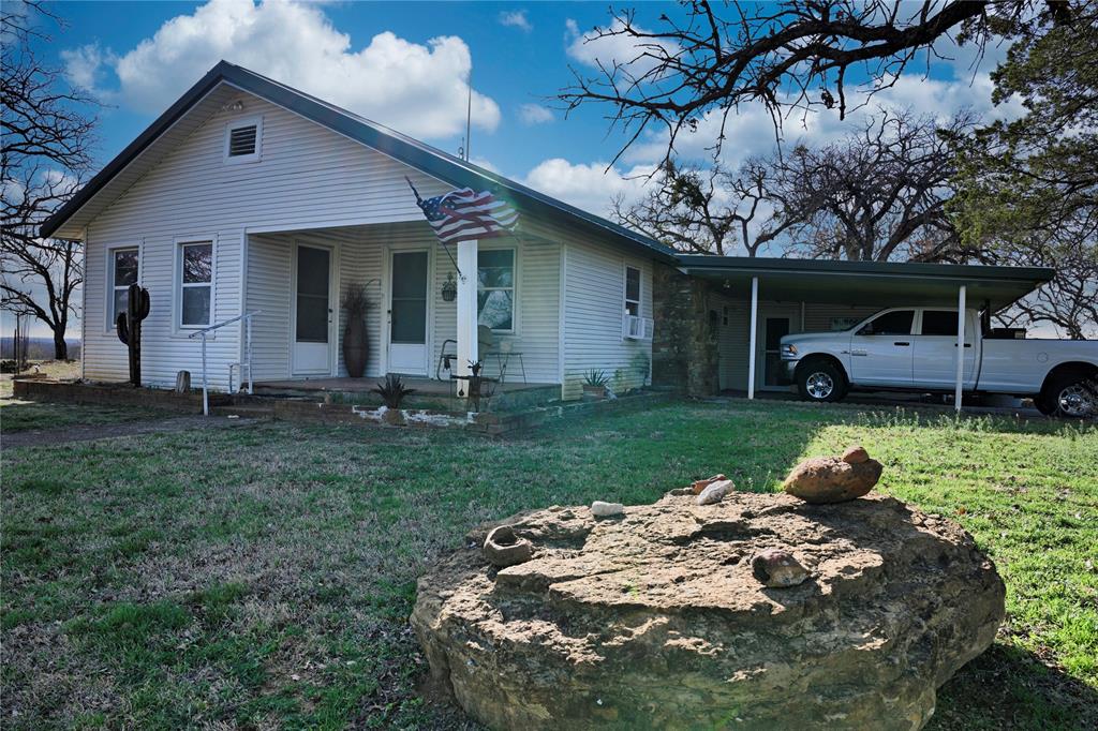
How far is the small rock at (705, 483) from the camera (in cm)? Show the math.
Edge pixels: (691, 492), (723, 475)
Actual span ≈ 18.7 cm
Span in the image = sqrt((723 - 691)^2 + (492 - 475)^2) = 36 px
Focal length ≈ 730 px
Distance from the camera = focal length * actual span / span in the image = 730 * 18.7 / 36 = 379.2 cm
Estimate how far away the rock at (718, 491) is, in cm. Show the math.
Edge pixels: (697, 503), (733, 482)
Actual span ≈ 20.4 cm
Span in the image = sqrt((733 - 697)^2 + (503 - 482)^2) = 42 px
Distance from the camera = focal length * actual span / span in the image = 730 * 20.4 / 42 = 354.6 cm
